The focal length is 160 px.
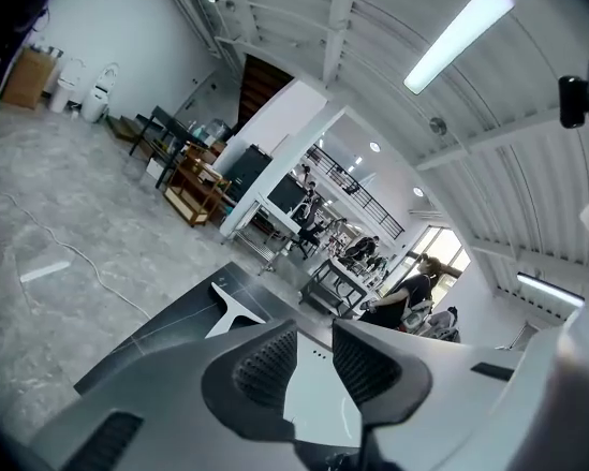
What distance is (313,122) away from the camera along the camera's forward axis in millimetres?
2032

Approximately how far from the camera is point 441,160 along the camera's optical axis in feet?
4.852

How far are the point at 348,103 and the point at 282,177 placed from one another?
1.502 meters

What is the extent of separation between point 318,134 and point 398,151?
4.010 ft

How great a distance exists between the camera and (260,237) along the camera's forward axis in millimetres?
2513

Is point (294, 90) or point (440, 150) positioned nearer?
point (440, 150)

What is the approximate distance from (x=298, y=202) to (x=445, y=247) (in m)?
6.103

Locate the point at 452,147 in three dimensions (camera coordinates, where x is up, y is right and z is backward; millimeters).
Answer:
(1087, 1845, -1283)

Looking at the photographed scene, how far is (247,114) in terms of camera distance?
3.498 m

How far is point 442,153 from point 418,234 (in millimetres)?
6142

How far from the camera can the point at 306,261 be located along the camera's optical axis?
3.105 meters

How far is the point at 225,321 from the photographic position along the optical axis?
0.283 m

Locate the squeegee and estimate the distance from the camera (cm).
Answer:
(233, 309), 32.1 cm

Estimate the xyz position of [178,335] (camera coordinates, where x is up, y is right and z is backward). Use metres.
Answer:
(-0.161, -0.195, -0.216)

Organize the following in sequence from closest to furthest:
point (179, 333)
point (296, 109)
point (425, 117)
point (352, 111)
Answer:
1. point (179, 333)
2. point (425, 117)
3. point (352, 111)
4. point (296, 109)

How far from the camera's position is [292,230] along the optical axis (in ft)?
6.840

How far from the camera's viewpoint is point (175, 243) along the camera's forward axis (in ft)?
4.739

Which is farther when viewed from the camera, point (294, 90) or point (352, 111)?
point (294, 90)
